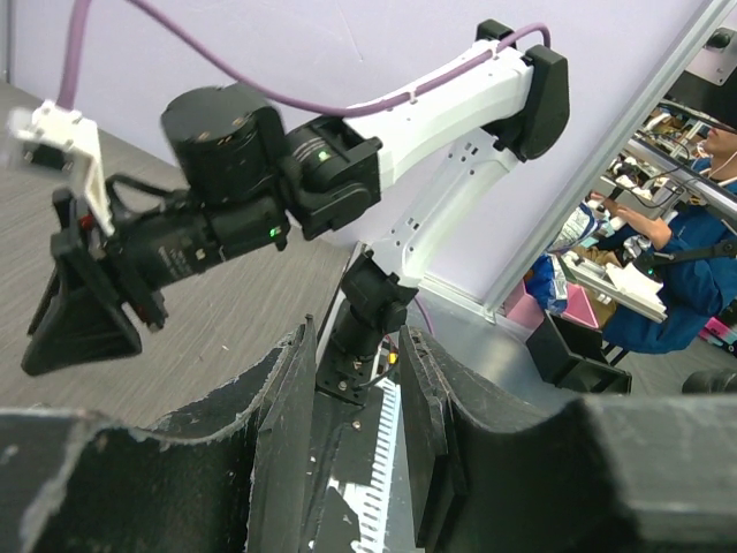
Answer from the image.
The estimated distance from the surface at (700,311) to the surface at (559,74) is 1293 millimetres.
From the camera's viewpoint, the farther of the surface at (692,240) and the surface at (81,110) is the surface at (692,240).
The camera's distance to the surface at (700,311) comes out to 1354 millimetres.
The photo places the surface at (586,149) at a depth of 750 millimetres.
